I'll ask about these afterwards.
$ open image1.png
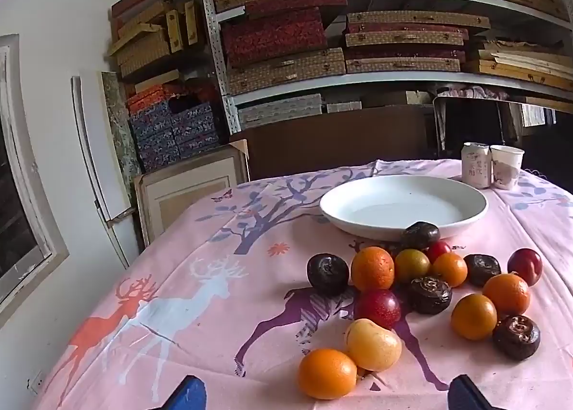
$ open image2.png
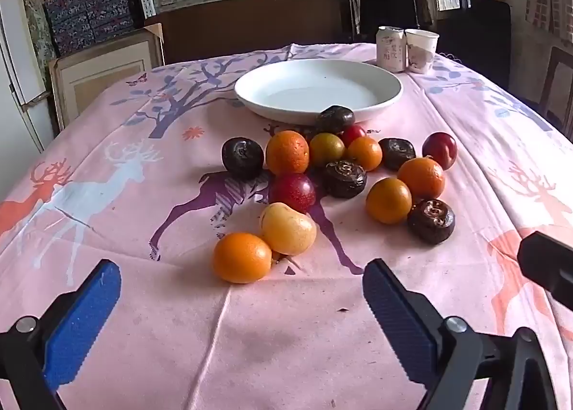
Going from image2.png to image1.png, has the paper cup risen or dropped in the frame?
dropped
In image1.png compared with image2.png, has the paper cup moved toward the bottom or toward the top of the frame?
toward the bottom
